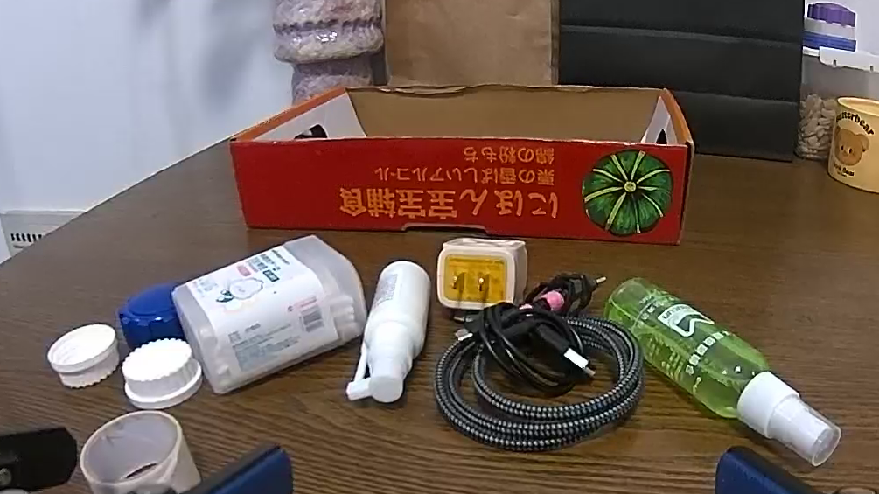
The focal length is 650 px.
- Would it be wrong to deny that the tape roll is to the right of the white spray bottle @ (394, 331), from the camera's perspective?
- no
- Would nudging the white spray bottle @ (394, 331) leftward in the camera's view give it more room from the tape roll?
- no
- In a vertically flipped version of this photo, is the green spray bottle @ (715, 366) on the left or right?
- right
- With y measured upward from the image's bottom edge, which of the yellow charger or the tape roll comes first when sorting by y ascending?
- the tape roll
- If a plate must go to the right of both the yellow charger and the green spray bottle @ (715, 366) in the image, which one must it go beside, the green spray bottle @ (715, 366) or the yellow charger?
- the green spray bottle
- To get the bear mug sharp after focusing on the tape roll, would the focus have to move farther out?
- yes
